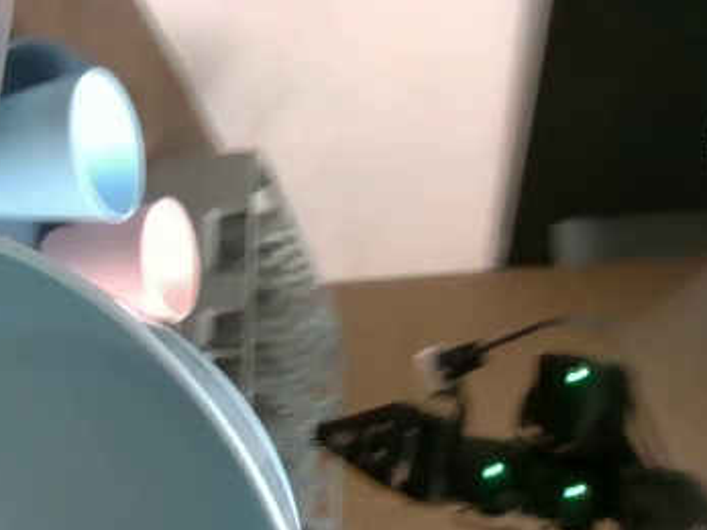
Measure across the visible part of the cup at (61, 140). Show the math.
Physical size ≈ 7.3 cm
Opposite edges: (61, 76), (61, 221)
Apparent size = 221 − 76 = 145 px
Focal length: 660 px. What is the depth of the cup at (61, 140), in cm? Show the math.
Depth = focal length × physical size ÷ apparent size = 660 × 7.3 ÷ 145 = 33.2 cm
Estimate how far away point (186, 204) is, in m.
0.62
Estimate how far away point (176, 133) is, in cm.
70.2
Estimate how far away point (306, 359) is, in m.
0.88
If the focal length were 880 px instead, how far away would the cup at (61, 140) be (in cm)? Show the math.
Depth = focal length × physical size ÷ apparent size = 880 × 7.3 ÷ 145 = 44.3 cm
